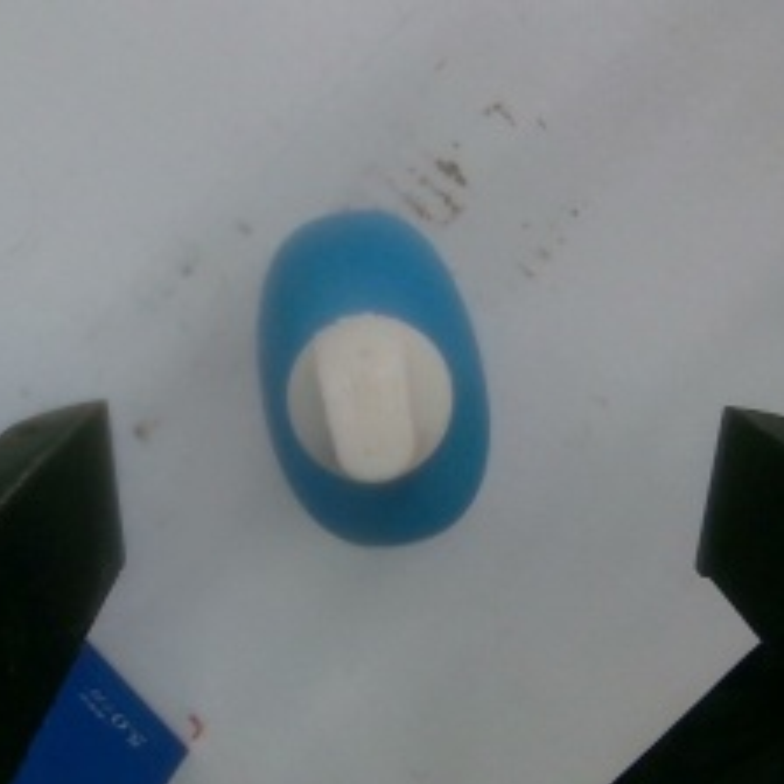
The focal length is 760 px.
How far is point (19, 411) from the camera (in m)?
0.35
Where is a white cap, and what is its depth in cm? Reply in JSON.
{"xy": [369, 376], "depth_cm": 14.1}
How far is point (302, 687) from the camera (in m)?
0.34
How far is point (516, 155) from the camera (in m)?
0.33
